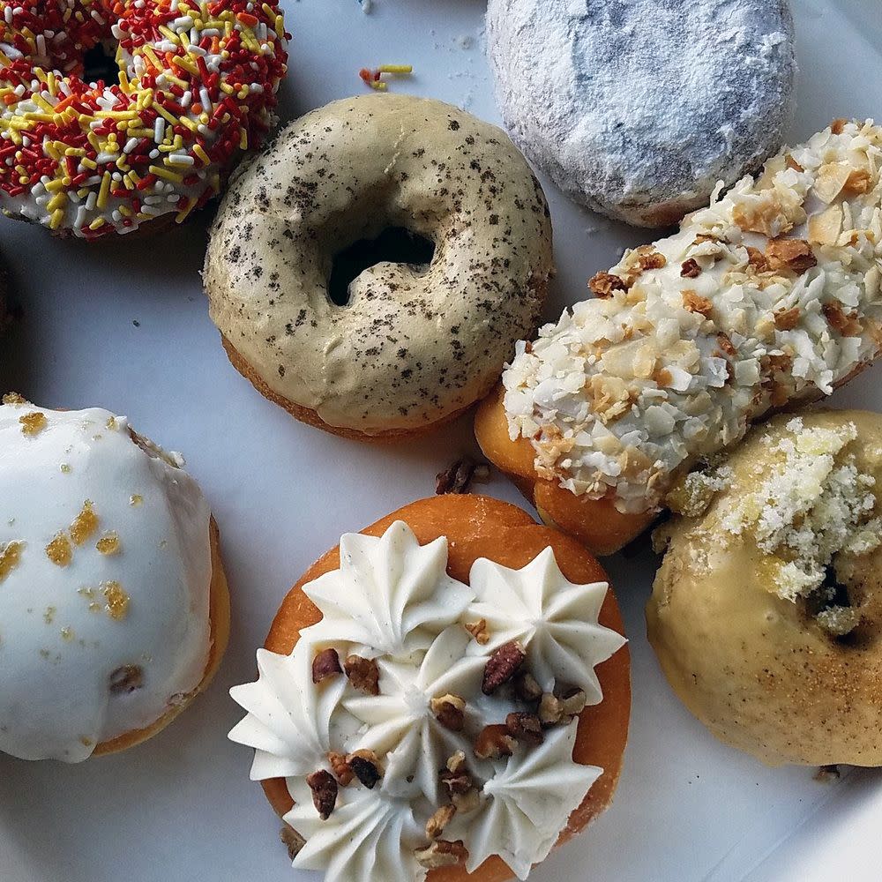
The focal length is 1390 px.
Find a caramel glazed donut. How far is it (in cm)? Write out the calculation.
Position in the image: (389, 304)
Opposite edges: (257, 386), (508, 140)
Size in the image = √((508 − 257)² + (386 − 140)²) = 351 px
Physical size ≈ 9.8 cm
Distance from the camera = focal length × physical size ÷ size in the image = 1390 × 9.8 ÷ 351 = 38.8 cm
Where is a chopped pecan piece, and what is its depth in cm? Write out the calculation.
Position in the image: (442, 854)
Opposite edges: (416, 859), (467, 850)
Size in the image = √((467 − 416)² + (859 − 850)²) = 52 px
Physical size ≈ 1.3 cm
Distance from the camera = focal length × physical size ÷ size in the image = 1390 × 1.3 ÷ 52 = 34.8 cm
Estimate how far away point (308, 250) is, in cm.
38.9
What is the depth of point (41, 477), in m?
0.356
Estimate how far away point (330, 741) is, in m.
0.346
